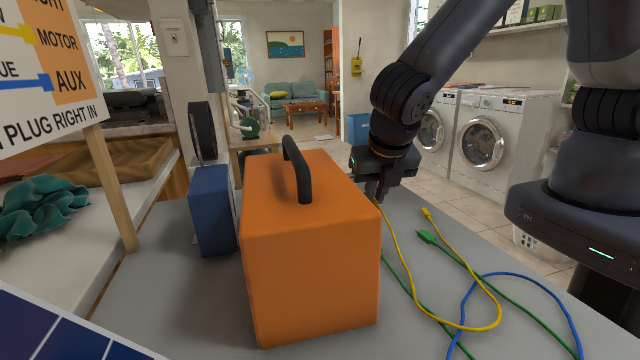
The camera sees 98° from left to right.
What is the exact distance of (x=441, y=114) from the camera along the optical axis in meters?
2.693

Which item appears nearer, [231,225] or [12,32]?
[12,32]

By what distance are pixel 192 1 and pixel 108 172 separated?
84.7 centimetres

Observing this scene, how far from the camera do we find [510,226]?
6.403 feet

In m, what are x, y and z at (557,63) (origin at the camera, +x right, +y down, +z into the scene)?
(1.875, -0.920, 2.208)

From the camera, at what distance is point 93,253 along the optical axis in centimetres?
45.6

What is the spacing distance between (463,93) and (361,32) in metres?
2.017

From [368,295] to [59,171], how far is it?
973mm

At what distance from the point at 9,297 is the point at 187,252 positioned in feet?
1.241

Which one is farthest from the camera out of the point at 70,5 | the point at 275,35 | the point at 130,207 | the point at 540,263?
the point at 275,35

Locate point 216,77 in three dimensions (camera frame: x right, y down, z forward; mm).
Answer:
(-462, -457, 1247)

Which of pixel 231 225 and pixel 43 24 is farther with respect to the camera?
pixel 231 225

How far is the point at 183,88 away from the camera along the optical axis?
3.389 feet

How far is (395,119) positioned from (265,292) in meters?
0.268

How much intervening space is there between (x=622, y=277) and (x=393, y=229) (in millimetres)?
337

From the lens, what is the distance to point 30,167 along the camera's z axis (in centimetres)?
83.5

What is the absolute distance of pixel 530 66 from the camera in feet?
7.899

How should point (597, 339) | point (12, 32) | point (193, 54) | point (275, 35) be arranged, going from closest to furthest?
point (12, 32), point (597, 339), point (193, 54), point (275, 35)

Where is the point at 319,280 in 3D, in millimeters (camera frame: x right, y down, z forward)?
(-1, 103, 287)

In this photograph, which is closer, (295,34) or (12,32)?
(12,32)

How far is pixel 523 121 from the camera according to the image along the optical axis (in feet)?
6.443

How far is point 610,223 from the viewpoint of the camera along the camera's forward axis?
1.440 ft

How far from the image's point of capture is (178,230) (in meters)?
0.551
